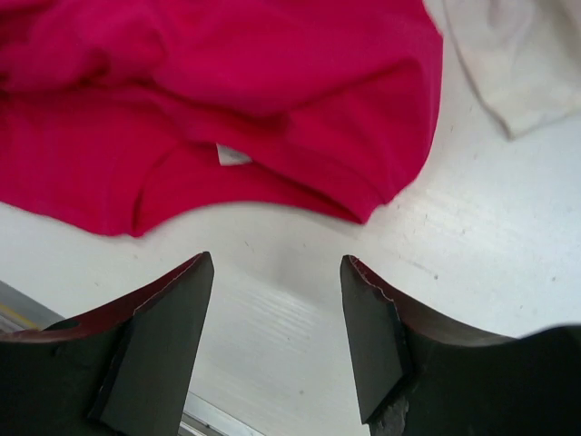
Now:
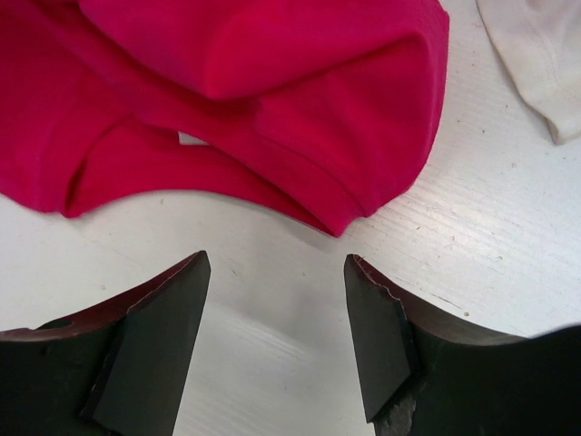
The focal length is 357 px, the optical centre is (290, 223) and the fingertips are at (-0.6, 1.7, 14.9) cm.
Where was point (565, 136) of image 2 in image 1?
[515, 133]
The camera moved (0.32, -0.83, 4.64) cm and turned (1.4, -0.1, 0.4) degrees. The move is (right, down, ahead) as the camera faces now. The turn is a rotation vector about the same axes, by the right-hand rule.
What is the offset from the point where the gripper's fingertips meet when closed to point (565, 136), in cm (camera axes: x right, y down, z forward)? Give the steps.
Match in image 1: (515, 133)
Lens distortion: small
With the camera's turn undone = (515, 133) rotated by (-1.4, 0.1, -0.4) degrees = (514, 141)
Shift in x = 514 - 565 = -51 px
Pixels from centre = 514 - 290 = 224 px
Depth = (focal length * move right - pixels from centre * move ahead) / shift = (357 * 0.32 - 224 * 4.64) / (-51) = (114.24 - 1039.36) / (-51) = -925.12 / (-51) = 18.1 cm
Right of the camera ≈ 14.1 cm
Down from the camera ≈ -4.5 cm
From the fingertips = (right, down, depth) - fingertips = (14.1, -4.5, 18.1) - (-0.6, 1.7, 14.9) = (14.7, -6.2, 3.2) cm
Would the fingertips close on that exact spot? no
